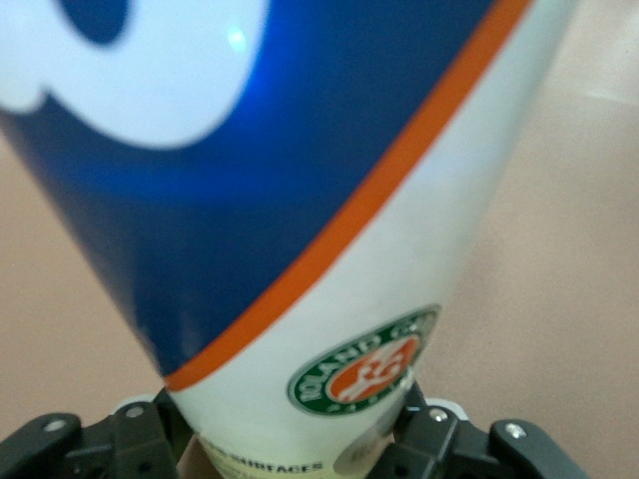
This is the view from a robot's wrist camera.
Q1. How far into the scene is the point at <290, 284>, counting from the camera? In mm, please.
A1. 67 millimetres

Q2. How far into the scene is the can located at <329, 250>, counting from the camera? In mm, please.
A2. 64 millimetres

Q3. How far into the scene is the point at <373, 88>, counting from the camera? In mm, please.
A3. 52 millimetres

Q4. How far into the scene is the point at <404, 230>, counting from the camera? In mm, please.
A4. 66 millimetres

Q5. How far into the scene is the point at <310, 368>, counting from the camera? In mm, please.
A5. 77 millimetres

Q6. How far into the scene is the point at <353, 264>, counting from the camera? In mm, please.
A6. 66 millimetres

